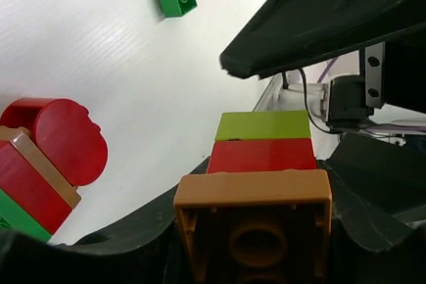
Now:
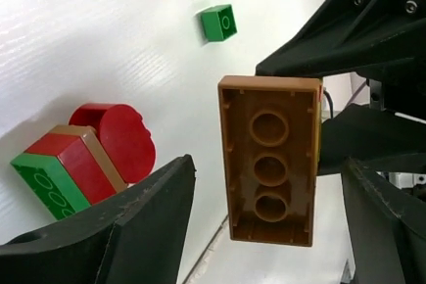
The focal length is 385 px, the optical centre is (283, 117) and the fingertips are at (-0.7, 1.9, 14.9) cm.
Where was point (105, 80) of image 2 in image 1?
[41, 70]
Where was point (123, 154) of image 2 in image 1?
[68, 155]
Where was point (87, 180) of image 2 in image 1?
[24, 190]
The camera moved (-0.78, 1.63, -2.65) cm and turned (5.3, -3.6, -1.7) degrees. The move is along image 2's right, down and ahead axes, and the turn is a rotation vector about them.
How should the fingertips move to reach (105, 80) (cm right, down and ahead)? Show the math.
In image 1: (41, 70)
Lens distortion: small
Without the rotation = (41, 70) rotated by (-5.3, 3.6, 1.7) degrees = (76, 100)
Shift in x = 76 - 105 = -29 px
Pixels from centre = 76 - 283 = -207 px
Depth = (focal length × move right - pixels from centre × move ahead) / shift = (385 × (-0.78) - (-207) × (-2.65)) / (-29) = (-300.3 - 548.55) / (-29) = -848.85 / (-29) = 29.3 cm
Right of the camera ≈ -13.7 cm
Down from the camera ≈ -2.9 cm
Offset = (right, down, depth) - fingertips = (-13.7, -2.9, 29.3) - (-0.7, 1.9, 14.9) = (-13.0, -4.8, 14.4) cm
Between the fingers? no
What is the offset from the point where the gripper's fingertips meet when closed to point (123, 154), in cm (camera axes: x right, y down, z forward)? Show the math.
In image 1: (68, 155)
Lens distortion: small
Without the rotation = (68, 155) rotated by (-5.3, 3.6, 1.7) degrees = (95, 184)
Shift in y = 184 - 154 = 30 px
Pixels from centre = 184 - 117 = 67 px
Depth = (focal length × move down - pixels from centre × move ahead) / shift = (385 × 1.63 - 67 × (-2.65)) / 30 = (627.55 - (-177.55)) / 30 = 805.1 / 30 = 26.8 cm
Right of the camera = (x - centre x) × depth / focal length = (123 - 283) × 26.8 / 385 = -11.1 cm
Down from the camera = (y - centre y) × depth / focal length = (154 - 117) × 26.8 / 385 = 2.6 cm
Offset = (right, down, depth) - fingertips = (-11.1, 2.6, 26.8) - (-0.7, 1.9, 14.9) = (-10.4, 0.7, 11.9) cm
Between the fingers? no
